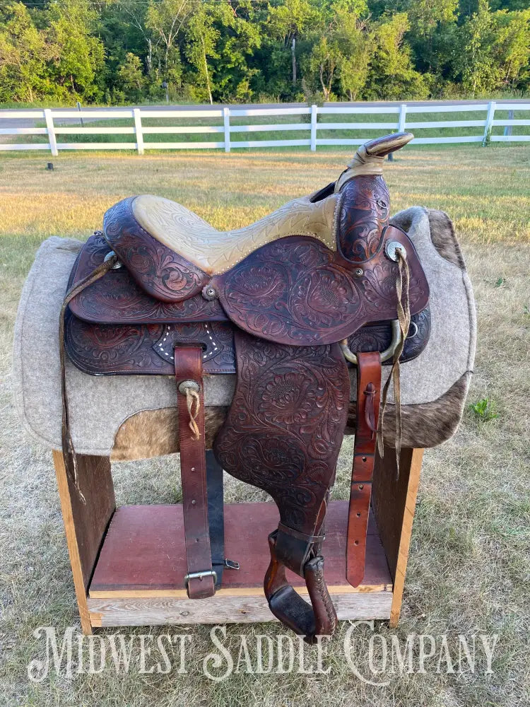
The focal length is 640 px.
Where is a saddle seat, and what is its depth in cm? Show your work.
Position in the image: (233, 241)
Edge pixels: (116, 205), (331, 226)
Size in pixels = √((331 - 116)² + (226 - 205)²) = 216 px
Physical size ≈ 37.3 cm
Distance from the camera = focal length · physical size / size in pixels = 640 · 37.3 / 216 = 110.5 cm
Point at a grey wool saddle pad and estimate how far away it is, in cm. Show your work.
Position in the image: (155, 397)
Edge pixels: (13, 383), (473, 337)
Size in pixels = √((473 - 13)² + (383 - 337)²) = 462 px
Physical size ≈ 80.3 cm
Distance from the camera = focal length · physical size / size in pixels = 640 · 80.3 / 462 = 111.2 cm
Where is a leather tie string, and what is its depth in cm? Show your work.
Position in the image: (396, 354)
Edge pixels: (396, 473), (403, 252)
Size in pixels = √((403 - 396)² + (473 - 252)²) = 221 px
Physical size ≈ 36.3 cm
Distance from the camera = focal length · physical size / size in pixels = 640 · 36.3 / 221 = 105.1 cm
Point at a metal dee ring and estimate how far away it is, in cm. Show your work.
Position in the image: (383, 353)
Edge pixels: (344, 356), (401, 337)
Size in pixels = √((401 - 344)² + (356 - 337)²) = 60 px
Physical size ≈ 10.0 cm
Distance from the camera = focal length · physical size / size in pixels = 640 · 10.0 / 60 = 106.7 cm
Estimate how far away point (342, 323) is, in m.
1.035
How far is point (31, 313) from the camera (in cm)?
111.2
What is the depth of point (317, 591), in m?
1.082
